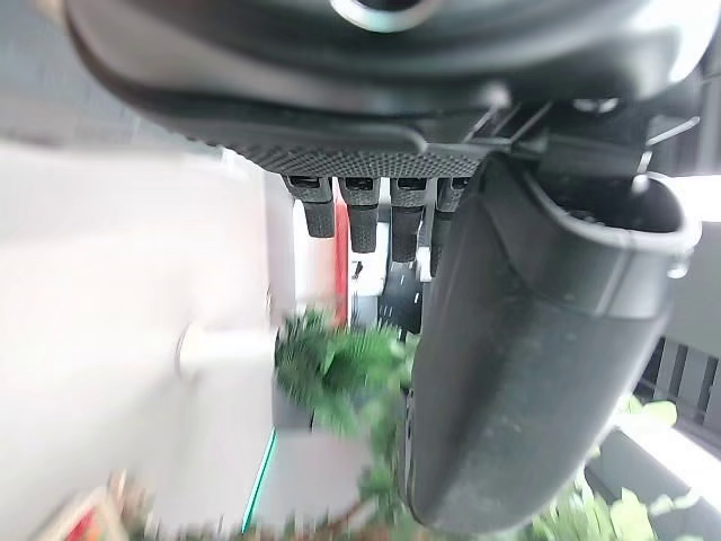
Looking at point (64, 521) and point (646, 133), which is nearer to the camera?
point (646, 133)

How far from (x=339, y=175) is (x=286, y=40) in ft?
0.168

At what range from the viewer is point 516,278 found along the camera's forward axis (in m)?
0.061

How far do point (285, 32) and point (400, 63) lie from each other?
1.6cm

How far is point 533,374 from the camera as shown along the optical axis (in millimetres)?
66

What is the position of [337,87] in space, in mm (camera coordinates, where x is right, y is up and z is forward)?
(-7, 30, 53)

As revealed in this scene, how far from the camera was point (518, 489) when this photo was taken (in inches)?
3.05

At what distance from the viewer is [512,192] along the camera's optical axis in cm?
6.0

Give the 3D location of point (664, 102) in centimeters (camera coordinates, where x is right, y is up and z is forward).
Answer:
(4.5, 2.8, 5.4)

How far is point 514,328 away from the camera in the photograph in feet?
0.207

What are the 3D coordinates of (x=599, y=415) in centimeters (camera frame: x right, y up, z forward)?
(4.3, -2.6, 6.8)

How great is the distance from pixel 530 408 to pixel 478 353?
1.5 cm

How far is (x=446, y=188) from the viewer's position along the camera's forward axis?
10.8cm

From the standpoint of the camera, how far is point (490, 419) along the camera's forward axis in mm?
73

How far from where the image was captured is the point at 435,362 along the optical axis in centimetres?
8.1

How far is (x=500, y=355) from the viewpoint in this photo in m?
0.066

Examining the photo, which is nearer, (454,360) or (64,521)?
(454,360)

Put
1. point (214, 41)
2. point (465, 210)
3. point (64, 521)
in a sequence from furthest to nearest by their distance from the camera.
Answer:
point (64, 521) → point (465, 210) → point (214, 41)

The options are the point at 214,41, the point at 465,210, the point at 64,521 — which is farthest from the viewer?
the point at 64,521

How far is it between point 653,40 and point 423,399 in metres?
0.078

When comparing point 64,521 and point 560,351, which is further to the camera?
point 64,521

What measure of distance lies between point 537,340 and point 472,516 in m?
0.050

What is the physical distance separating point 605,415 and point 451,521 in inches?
1.75
